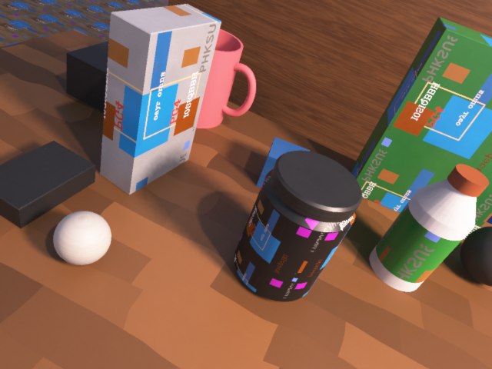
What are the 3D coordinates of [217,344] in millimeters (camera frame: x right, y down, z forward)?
(-22, 122, 296)

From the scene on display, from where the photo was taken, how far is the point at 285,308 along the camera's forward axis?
13.35 inches

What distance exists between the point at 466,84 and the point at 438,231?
0.539ft

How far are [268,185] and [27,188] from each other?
0.206 m

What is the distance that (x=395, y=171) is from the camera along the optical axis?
47.5 cm

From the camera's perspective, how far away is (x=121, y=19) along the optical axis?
0.979 ft

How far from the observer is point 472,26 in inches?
27.81

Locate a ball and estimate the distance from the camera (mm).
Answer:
(82, 237), 290 mm

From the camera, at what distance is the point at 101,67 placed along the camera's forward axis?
0.459 meters

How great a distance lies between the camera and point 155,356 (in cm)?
27.6

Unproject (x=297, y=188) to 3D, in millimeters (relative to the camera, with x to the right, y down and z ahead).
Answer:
(37, 3, 279)

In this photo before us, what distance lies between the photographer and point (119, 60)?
31.8 centimetres

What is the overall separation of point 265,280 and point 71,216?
163mm

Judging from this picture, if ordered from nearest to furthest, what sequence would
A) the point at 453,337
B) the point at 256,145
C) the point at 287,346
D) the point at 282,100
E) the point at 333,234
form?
the point at 333,234
the point at 287,346
the point at 453,337
the point at 256,145
the point at 282,100

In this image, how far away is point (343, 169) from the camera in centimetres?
31.8

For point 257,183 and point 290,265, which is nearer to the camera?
point 290,265

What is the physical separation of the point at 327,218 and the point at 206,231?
0.475ft

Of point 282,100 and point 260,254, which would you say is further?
point 282,100
